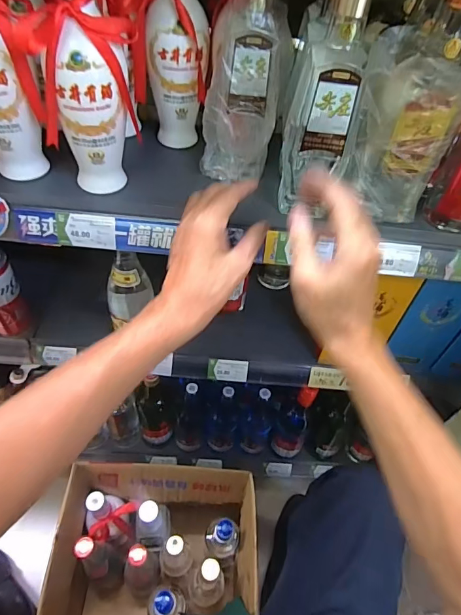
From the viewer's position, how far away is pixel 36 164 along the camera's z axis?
0.506 m

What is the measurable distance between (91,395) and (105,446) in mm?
707

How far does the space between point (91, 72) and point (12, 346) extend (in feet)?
1.661

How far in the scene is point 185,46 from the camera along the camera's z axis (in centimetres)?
47.5

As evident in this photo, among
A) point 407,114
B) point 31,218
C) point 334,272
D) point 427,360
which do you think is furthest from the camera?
point 427,360

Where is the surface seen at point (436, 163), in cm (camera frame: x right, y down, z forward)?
(23.2, -16.3, 45.1)

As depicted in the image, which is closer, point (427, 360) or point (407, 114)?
point (407, 114)

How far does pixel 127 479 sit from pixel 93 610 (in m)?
0.314

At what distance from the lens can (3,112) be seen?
0.432 m

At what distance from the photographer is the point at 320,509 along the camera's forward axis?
1.861 ft

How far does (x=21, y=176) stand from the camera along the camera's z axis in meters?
0.505

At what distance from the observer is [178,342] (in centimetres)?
37.1

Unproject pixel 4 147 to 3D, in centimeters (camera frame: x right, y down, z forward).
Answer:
(-26.3, -18.7, 46.7)

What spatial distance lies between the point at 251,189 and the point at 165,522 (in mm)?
720

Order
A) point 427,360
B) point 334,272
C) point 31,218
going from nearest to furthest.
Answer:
point 334,272 → point 31,218 → point 427,360

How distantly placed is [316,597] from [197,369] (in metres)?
0.373

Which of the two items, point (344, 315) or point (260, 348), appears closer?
point (344, 315)

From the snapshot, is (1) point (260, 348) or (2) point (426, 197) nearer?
(2) point (426, 197)

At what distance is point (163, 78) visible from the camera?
0.507 metres

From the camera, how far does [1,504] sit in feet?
0.924

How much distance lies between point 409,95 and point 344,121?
0.063 m

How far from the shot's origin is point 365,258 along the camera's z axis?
0.329m

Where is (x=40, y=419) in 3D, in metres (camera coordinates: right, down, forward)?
(-0.141, 0.082, 0.304)
